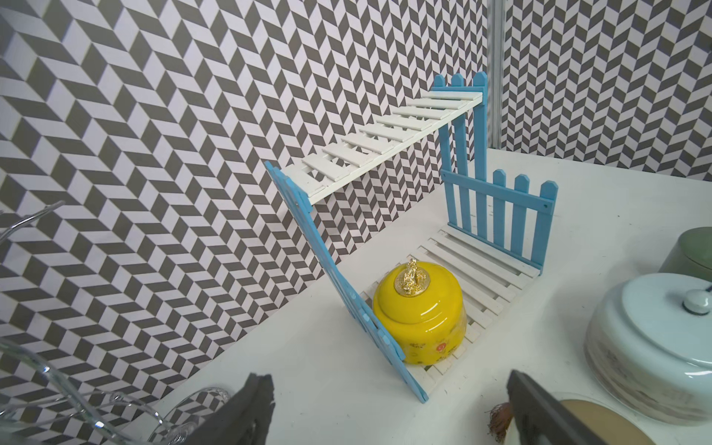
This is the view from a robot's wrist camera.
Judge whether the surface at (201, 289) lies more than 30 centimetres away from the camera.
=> Yes
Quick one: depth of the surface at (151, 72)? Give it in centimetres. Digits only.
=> 32.7
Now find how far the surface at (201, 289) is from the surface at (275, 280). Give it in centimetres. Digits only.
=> 13.1
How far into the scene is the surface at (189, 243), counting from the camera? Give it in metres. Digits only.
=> 0.416
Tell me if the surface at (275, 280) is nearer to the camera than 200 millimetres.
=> No
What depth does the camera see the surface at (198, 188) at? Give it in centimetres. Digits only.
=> 40.0
